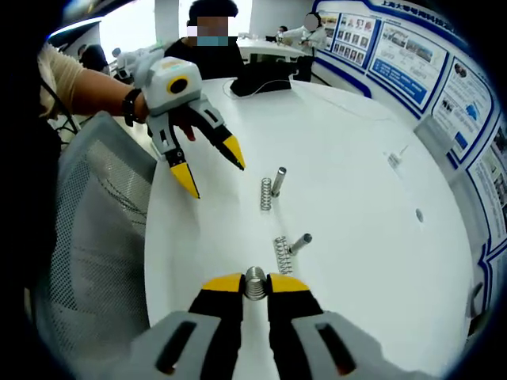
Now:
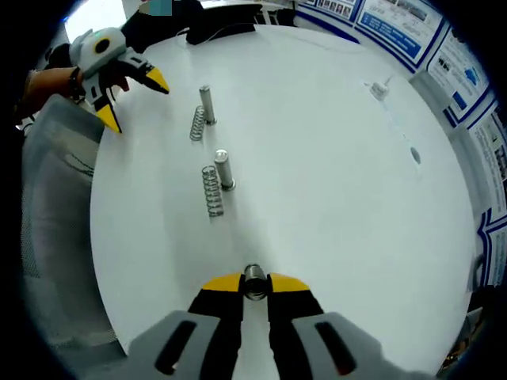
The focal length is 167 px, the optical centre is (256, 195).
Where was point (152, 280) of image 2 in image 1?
hidden
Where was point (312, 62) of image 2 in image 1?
[343, 133]
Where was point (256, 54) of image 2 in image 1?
[299, 121]
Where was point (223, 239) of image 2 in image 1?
hidden
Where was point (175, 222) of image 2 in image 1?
hidden
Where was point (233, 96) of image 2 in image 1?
[289, 170]
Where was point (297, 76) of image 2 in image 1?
[334, 150]
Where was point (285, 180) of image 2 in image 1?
[331, 247]
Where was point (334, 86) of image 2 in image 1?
[362, 160]
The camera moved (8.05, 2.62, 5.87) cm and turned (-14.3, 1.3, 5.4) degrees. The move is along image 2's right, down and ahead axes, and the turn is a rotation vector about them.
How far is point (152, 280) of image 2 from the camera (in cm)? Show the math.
In image 1: hidden, so can't triangulate
Estimated depth ≈ 13.6 cm
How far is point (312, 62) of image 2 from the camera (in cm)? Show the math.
In image 1: (343, 133)
Lens distortion: too large to triangulate
Estimated depth ≈ 28.5 cm
